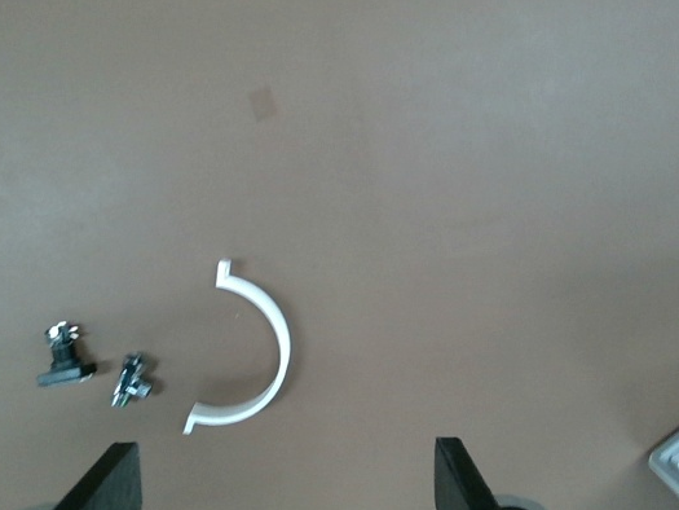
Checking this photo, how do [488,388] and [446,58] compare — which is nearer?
[446,58]

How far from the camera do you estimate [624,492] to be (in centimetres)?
56.4

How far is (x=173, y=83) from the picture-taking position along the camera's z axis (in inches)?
19.79

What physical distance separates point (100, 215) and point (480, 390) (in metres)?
0.450

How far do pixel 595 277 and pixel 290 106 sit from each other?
1.185 feet

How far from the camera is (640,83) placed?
50.2cm

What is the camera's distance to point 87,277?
53.2cm

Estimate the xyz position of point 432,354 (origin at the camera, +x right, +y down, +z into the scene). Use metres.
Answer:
(0.100, 0.107, 0.542)

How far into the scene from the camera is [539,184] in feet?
1.693

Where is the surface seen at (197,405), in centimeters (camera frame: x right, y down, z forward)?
(-15.9, 16.8, 54.9)

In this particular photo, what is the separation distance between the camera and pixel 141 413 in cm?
55.4

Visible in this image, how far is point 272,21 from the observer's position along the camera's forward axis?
49.4cm

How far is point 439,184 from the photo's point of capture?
20.33 inches

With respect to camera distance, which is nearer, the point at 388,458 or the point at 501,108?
the point at 501,108

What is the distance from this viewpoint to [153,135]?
0.510 m

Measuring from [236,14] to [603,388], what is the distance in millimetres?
547

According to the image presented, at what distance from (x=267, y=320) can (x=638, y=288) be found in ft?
1.284

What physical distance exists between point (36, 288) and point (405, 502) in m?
0.477

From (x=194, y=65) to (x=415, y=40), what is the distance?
22.2 cm

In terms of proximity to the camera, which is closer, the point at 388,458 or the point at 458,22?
the point at 458,22

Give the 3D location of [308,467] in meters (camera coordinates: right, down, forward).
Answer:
(-0.036, 0.241, 0.562)
